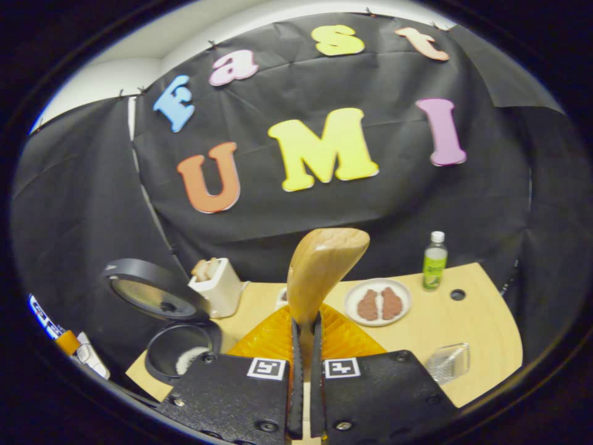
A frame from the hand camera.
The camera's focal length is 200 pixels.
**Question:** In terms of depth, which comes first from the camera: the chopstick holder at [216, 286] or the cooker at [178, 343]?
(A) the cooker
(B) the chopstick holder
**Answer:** A

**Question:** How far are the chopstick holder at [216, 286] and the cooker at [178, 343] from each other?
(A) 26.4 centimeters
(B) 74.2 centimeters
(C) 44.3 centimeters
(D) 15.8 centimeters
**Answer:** A

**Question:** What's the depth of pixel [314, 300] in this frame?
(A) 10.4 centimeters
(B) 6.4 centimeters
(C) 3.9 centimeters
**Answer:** A

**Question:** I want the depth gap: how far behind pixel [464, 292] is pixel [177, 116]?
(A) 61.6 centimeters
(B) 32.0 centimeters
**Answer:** B

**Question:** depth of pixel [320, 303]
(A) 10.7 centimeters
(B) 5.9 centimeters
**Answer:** A

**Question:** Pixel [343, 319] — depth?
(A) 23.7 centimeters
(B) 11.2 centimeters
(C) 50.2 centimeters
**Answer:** B

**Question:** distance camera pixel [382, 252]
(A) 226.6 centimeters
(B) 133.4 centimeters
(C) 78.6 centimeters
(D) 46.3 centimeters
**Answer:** C

